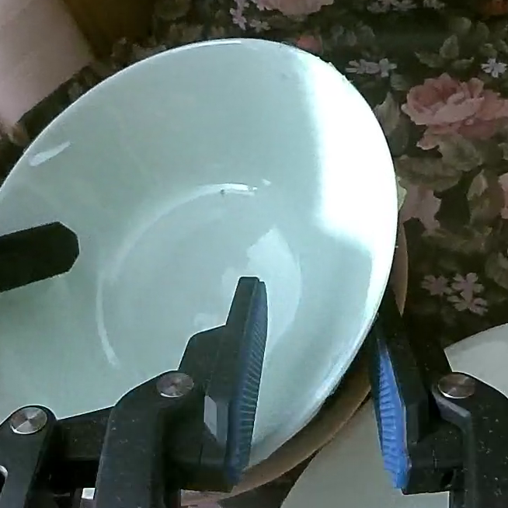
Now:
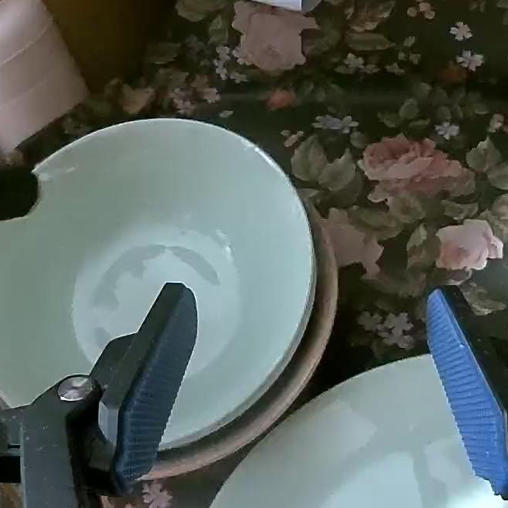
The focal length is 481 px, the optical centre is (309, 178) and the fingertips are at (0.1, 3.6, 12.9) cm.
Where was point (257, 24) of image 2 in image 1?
out of view
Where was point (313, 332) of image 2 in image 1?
[389, 297]
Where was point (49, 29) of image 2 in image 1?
out of view
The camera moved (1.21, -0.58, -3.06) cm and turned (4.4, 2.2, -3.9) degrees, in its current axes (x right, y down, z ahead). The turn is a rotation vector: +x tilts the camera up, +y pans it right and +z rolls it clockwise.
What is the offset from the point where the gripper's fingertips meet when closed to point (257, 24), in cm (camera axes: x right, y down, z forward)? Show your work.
In image 1: out of view, so can't triangulate
Depth ≈ 30.1 cm
Right of the camera ≈ -3.4 cm
Down from the camera ≈ -10.0 cm
Offset = (right, down, depth) - fingertips = (-3.4, -10.0, 30.1) - (0.1, 3.6, 12.9) = (-3.5, -13.6, 17.2) cm
Would closing now pinch that exact spot? no
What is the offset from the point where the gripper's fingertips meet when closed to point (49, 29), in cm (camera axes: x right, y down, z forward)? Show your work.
In image 1: out of view, so can't triangulate
Depth ≈ 26.5 cm
Right of the camera ≈ -16.6 cm
Down from the camera ≈ -9.6 cm
Offset = (right, down, depth) - fingertips = (-16.6, -9.6, 26.5) - (0.1, 3.6, 12.9) = (-16.7, -13.2, 13.6) cm
Would closing now pinch that exact spot? no
